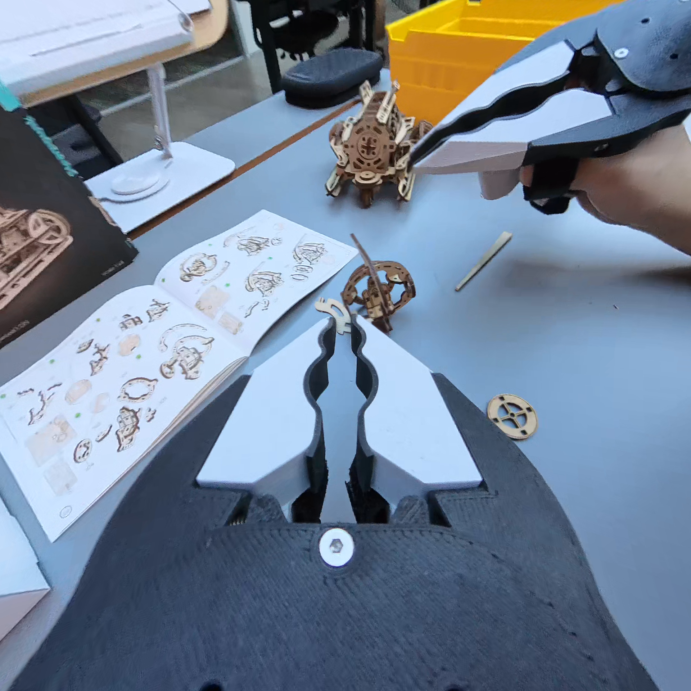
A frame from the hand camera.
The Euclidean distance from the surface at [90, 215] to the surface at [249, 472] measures 31.5 cm.
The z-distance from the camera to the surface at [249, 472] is 6.7 cm.
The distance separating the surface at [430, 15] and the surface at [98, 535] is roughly 67.0 cm.
